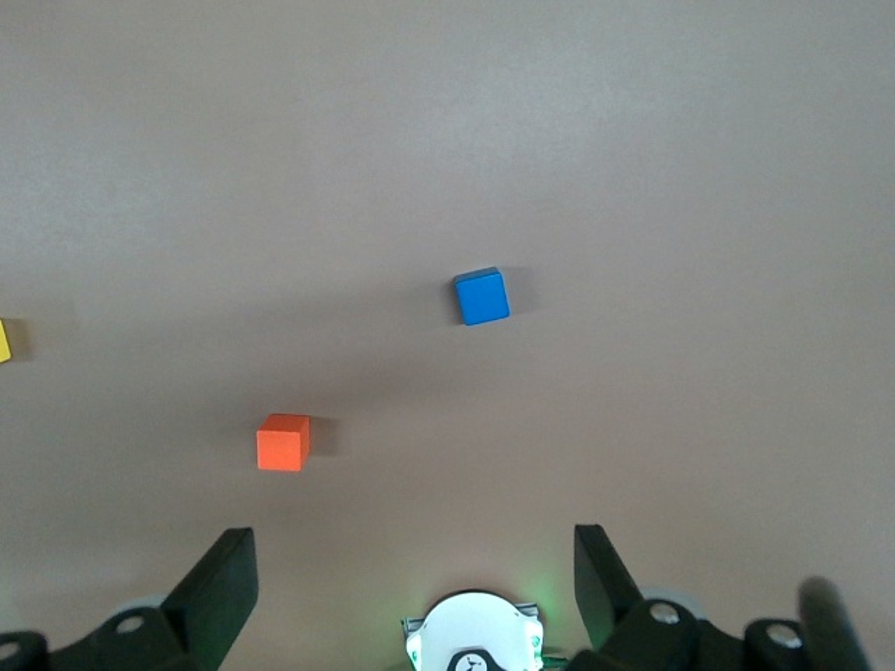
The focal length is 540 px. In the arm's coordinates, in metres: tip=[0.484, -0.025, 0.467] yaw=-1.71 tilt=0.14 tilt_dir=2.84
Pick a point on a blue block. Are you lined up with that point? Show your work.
Blue block: at (480, 290)
Where the gripper would land: (446, 285)
Error right in the image ≈ 0.037 m
Error up in the image ≈ 0.002 m
Image right, in the arm's axes = (cos(yaw), sin(yaw)) = (cos(-1.71), sin(-1.71)) = (-0.139, -0.990)
Image up, in the arm's axes = (-sin(yaw), cos(yaw)) = (0.990, -0.139)
Move = error right · image right + error up · image up = 0.037 · (-0.139, -0.990) + 0.002 · (0.990, -0.139) = (-0.003, -0.037) m
Goal = tip + move = (0.484, -0.025) + (-0.003, -0.037) = (0.481, -0.062) m
Distance to move = √((-0.003)² + (-0.037)²) = 0.037 m
Lined up (within 0.02 m)? 0.037 ≥ 0.02, so no
